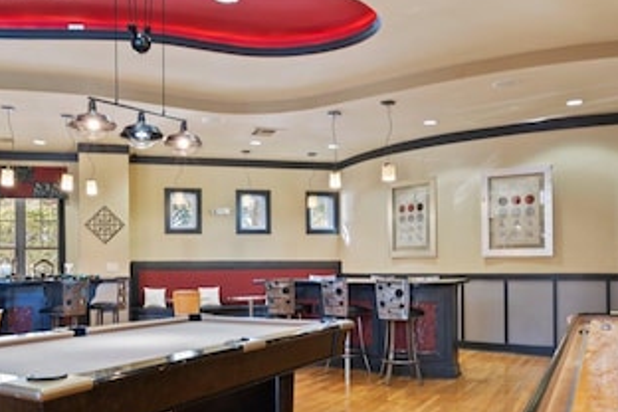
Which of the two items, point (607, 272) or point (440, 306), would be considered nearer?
point (440, 306)

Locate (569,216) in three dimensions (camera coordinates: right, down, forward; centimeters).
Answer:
(346, 19, 784)

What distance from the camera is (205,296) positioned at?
31.5 ft

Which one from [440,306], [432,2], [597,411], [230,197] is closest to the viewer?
[597,411]

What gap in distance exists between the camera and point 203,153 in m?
9.86

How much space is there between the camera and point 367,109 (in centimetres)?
728

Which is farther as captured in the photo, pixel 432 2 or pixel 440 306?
pixel 440 306

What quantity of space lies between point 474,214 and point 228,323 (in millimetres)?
5220

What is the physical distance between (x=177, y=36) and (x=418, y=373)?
13.9 ft

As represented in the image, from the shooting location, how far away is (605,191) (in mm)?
7681

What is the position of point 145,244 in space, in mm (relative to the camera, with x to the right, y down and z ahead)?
(-2821, 692, 9699)

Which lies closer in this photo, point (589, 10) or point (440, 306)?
point (589, 10)

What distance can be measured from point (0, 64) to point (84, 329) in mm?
3626

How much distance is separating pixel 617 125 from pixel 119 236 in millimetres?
7194

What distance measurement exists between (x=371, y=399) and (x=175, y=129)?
4.60 metres

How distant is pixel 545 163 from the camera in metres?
8.03

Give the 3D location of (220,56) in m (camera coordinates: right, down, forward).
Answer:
(-0.90, -1.46, 5.94)

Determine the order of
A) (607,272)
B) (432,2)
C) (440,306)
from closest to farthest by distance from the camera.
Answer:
(432,2), (440,306), (607,272)

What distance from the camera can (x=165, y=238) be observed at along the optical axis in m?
9.79

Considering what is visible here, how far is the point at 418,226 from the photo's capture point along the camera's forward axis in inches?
356

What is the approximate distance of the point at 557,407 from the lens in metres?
1.67

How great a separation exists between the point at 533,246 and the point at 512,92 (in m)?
2.40

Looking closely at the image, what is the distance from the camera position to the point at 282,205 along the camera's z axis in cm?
1049
